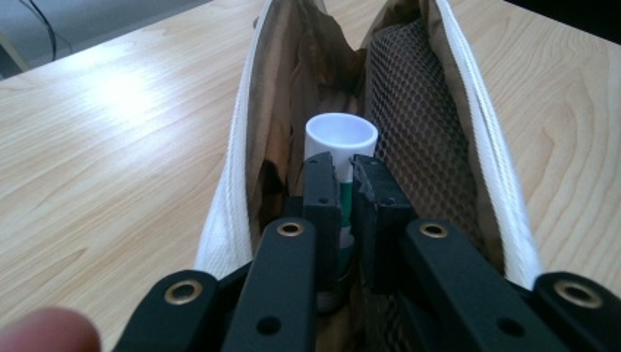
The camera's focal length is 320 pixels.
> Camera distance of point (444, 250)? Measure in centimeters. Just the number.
6.6
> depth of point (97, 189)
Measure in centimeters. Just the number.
20.2
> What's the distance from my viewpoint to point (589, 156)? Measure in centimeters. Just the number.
24.4
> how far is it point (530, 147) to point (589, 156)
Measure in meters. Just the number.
0.045
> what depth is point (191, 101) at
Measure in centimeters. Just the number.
25.5
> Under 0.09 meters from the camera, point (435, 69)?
Nope
